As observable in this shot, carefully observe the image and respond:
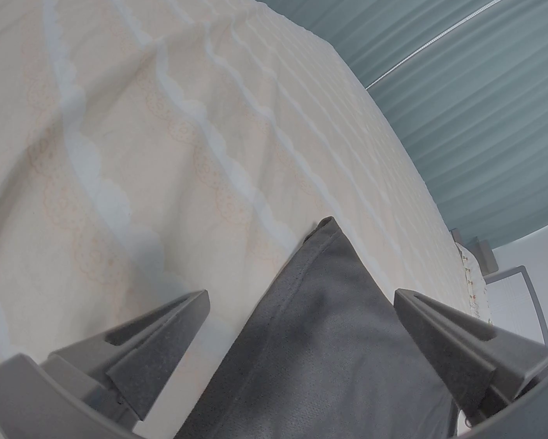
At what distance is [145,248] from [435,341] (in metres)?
0.126

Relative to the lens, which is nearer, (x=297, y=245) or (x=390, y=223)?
(x=297, y=245)

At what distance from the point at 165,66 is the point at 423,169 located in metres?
1.566

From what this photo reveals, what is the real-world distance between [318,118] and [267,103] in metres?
0.099

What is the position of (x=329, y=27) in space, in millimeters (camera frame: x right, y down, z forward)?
(330, -1232, 923)

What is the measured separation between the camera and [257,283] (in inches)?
4.69

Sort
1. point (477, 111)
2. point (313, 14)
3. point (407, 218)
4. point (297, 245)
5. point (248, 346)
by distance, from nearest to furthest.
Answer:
point (248, 346) < point (297, 245) < point (407, 218) < point (477, 111) < point (313, 14)

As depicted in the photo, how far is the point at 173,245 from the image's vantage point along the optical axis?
0.096 meters

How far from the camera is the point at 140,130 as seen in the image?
0.101 meters

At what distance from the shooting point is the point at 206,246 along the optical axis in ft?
0.352

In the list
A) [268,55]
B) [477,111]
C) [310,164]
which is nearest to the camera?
[310,164]

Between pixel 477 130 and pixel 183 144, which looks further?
pixel 477 130

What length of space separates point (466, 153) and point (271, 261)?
1.593m

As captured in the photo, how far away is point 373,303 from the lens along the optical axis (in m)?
0.165

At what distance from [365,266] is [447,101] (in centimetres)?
140.3

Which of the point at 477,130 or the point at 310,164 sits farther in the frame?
the point at 477,130

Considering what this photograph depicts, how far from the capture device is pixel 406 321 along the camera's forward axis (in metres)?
0.076

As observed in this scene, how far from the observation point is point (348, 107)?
398mm

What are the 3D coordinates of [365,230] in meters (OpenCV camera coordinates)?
(0.108, 0.014, 0.225)

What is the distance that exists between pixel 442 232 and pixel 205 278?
102.2 cm

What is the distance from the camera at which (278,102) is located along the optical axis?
20.7cm

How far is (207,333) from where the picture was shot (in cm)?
9.1

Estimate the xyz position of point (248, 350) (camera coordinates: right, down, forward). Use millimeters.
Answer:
(-15, 69, 98)
